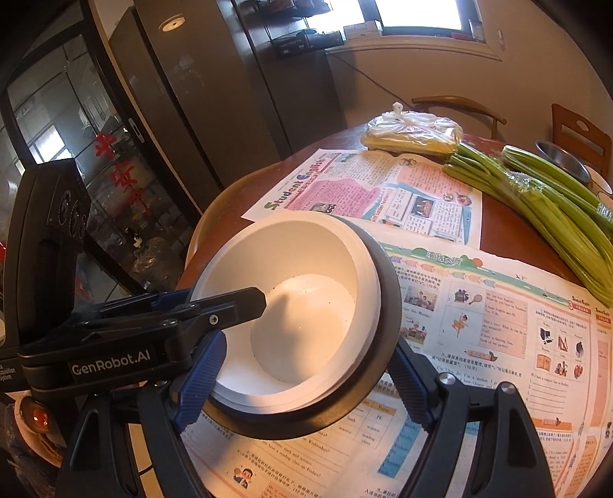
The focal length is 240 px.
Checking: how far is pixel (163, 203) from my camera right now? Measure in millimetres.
about 1503 mm
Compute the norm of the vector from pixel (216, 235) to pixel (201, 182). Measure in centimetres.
about 107.2 cm
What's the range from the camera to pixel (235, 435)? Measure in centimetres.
about 18.9 cm
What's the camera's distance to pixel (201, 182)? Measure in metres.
about 1.263 m
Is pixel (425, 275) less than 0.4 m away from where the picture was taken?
yes
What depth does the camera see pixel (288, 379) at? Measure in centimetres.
about 12.5 cm
